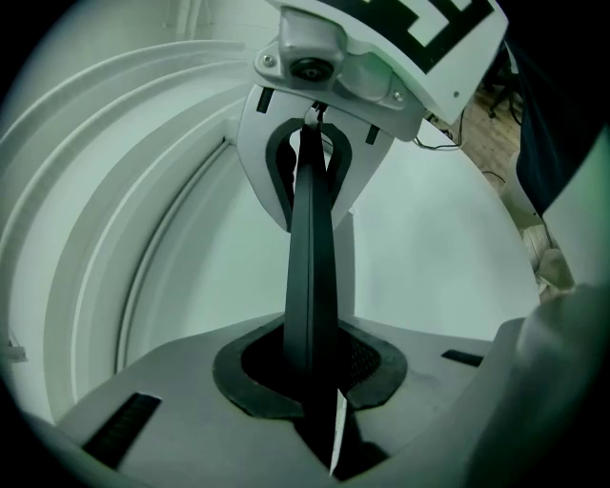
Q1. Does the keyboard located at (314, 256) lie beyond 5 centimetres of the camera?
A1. yes

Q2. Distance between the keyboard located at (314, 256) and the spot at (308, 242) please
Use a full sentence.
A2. The straight-line distance between the keyboard located at (314, 256) and the spot at (308, 242) is 1.1 centimetres.

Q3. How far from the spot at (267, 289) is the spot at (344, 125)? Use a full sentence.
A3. The Euclidean distance from the spot at (344, 125) to the spot at (267, 289) measures 72.7 centimetres.

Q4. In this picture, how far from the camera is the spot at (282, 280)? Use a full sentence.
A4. The estimated depth of the spot at (282, 280) from the camera is 74.1 centimetres.

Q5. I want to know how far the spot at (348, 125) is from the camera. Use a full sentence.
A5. As far as I can tell, the spot at (348, 125) is 7.7 centimetres from the camera.

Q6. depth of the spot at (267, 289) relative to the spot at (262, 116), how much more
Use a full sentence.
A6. How much farther the spot at (267, 289) is than the spot at (262, 116) from the camera: 62.4 centimetres.

